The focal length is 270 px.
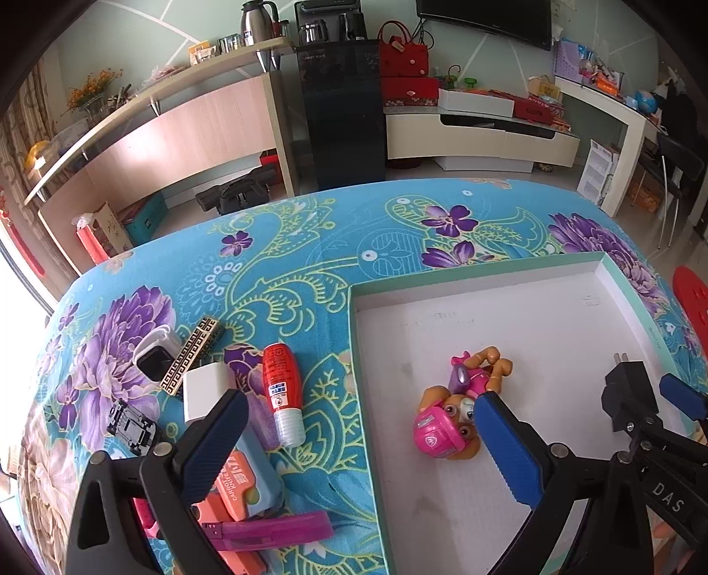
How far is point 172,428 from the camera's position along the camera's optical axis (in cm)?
17.0

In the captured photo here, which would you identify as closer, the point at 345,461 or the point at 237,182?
the point at 345,461

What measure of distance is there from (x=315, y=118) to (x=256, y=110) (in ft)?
1.051

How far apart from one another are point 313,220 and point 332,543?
12.14 inches

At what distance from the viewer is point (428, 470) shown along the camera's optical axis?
14.6 cm

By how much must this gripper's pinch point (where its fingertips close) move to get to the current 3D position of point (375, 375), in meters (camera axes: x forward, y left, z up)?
(0.060, -0.012, -0.010)

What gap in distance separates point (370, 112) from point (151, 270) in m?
1.049

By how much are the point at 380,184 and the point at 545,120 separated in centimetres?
161.5

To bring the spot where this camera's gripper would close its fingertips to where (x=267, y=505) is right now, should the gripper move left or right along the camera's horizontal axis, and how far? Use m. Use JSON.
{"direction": "left", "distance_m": 0.054}

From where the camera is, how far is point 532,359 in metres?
0.181

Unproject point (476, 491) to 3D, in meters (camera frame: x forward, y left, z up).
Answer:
(0.132, -0.074, -0.113)

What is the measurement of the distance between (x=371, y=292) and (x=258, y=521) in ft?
0.595

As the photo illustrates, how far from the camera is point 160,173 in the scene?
39.73 inches

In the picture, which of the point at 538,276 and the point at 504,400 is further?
the point at 538,276

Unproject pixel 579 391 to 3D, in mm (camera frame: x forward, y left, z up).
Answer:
(157, -176, -63)

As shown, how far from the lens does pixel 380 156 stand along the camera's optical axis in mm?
1086

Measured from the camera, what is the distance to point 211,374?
0.578ft

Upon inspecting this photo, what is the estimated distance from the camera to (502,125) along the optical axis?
3.335ft

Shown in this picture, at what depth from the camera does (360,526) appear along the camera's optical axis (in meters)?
0.129

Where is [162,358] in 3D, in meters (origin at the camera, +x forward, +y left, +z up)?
(0.190, 0.172, -0.041)

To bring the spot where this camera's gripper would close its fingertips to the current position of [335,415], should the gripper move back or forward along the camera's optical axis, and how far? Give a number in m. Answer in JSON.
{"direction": "forward", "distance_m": 0.047}

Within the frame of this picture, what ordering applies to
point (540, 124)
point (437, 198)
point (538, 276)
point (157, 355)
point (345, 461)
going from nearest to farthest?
point (345, 461)
point (157, 355)
point (538, 276)
point (437, 198)
point (540, 124)

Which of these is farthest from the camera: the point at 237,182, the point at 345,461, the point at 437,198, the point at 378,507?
the point at 237,182

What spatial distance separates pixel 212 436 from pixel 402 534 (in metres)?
0.127

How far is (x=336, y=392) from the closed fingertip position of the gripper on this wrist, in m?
0.063

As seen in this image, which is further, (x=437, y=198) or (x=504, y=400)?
(x=437, y=198)

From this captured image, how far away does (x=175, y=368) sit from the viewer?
18.9 centimetres
